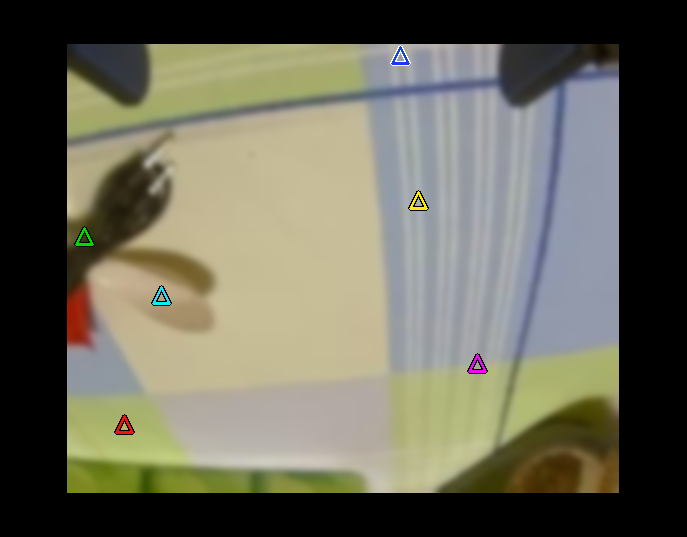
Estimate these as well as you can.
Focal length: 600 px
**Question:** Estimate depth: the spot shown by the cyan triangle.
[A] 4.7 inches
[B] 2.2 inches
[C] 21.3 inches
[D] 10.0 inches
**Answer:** [D] 10.0 inches

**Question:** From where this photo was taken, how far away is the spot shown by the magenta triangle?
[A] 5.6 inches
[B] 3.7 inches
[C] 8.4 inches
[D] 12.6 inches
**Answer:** [D] 12.6 inches

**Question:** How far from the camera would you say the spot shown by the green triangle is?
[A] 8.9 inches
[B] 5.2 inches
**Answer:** [A] 8.9 inches

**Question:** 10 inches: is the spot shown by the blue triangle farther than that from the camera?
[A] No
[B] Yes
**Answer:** [A] No

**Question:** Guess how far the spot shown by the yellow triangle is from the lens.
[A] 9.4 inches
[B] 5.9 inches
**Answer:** [A] 9.4 inches

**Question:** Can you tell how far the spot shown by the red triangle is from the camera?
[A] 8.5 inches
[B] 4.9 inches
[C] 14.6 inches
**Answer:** [C] 14.6 inches

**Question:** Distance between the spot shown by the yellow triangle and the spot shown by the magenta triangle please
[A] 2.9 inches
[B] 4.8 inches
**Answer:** [B] 4.8 inches

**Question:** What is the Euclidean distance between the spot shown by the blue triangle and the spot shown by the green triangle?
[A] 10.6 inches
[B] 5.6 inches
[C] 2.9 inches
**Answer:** [B] 5.6 inches

